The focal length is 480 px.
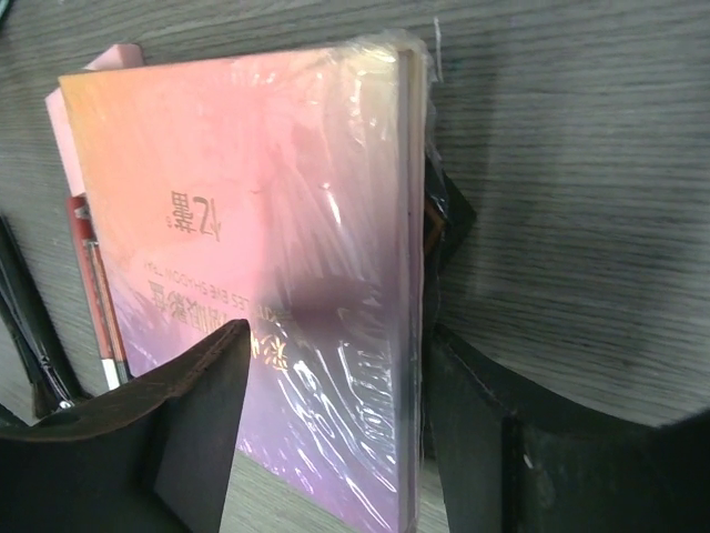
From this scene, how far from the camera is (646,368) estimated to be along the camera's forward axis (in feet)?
0.401

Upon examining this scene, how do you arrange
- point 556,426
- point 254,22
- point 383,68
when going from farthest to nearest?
point 254,22, point 383,68, point 556,426

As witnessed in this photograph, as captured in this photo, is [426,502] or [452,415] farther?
[426,502]

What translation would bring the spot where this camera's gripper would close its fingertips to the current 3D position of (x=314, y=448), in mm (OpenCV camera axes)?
(-6, 40, 7)

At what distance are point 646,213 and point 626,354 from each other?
3.6cm

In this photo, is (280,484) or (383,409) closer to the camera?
(383,409)

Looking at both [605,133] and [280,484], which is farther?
[280,484]

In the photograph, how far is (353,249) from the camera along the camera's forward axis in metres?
0.118

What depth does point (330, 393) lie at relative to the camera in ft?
0.466

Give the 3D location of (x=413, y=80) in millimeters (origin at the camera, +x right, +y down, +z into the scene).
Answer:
(12, -38, 99)

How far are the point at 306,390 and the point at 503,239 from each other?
7.4 centimetres

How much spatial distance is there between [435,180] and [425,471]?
10.1cm

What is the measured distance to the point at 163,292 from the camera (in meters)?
0.190

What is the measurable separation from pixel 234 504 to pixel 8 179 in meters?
0.255

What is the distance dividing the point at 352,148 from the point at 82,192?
0.190 m

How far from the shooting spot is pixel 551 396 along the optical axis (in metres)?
0.087

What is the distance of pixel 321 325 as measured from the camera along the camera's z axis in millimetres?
135

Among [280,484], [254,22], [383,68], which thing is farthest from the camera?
[280,484]

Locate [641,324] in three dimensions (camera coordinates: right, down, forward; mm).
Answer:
(72, 15, 121)

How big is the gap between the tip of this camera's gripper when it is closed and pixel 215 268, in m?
0.045

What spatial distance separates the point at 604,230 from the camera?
0.396 feet

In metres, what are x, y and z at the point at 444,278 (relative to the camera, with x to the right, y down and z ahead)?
(0.027, 0.004, 0.148)

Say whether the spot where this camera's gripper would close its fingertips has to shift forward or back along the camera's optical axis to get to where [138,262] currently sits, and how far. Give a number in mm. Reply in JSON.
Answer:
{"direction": "forward", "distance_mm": 48}

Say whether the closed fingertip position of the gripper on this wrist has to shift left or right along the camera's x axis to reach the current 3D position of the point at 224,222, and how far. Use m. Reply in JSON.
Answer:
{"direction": "left", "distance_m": 0.034}

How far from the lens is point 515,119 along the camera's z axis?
0.416 feet

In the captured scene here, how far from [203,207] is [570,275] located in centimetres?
11.1

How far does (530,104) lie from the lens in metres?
0.124
